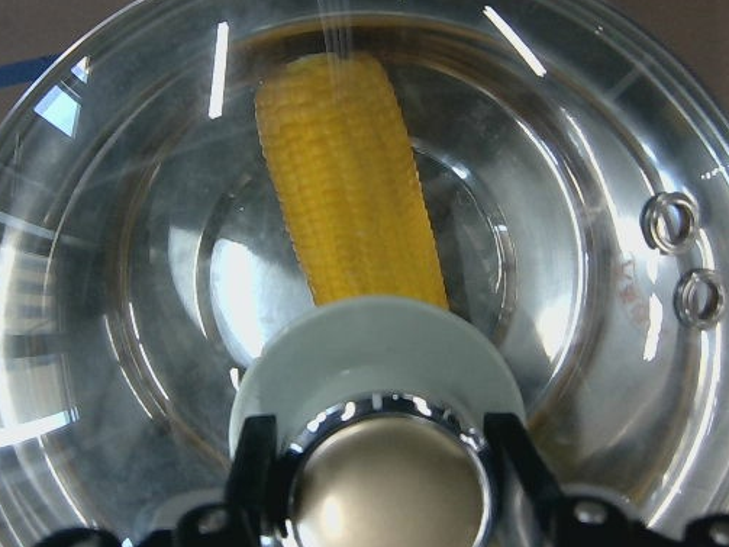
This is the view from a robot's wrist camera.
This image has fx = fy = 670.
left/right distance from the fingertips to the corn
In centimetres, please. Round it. left 1
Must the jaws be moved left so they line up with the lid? yes
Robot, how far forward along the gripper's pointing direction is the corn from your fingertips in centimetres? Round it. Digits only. 7
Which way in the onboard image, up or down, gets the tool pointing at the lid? up
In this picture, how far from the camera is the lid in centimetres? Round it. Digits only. 24
